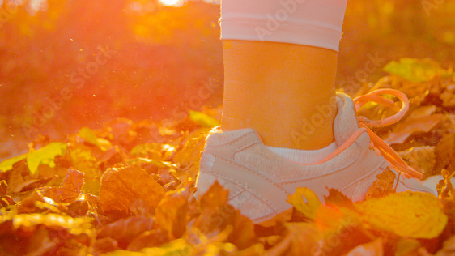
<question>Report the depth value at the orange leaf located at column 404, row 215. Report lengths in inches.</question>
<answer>approx. 20.1 inches</answer>
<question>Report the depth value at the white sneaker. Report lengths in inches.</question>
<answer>approx. 24.7 inches</answer>
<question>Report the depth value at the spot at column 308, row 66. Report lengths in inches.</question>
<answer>approx. 25.2 inches</answer>
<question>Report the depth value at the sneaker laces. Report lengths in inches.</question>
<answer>approx. 29.7 inches</answer>
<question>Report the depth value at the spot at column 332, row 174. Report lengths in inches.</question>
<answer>approx. 25.4 inches</answer>
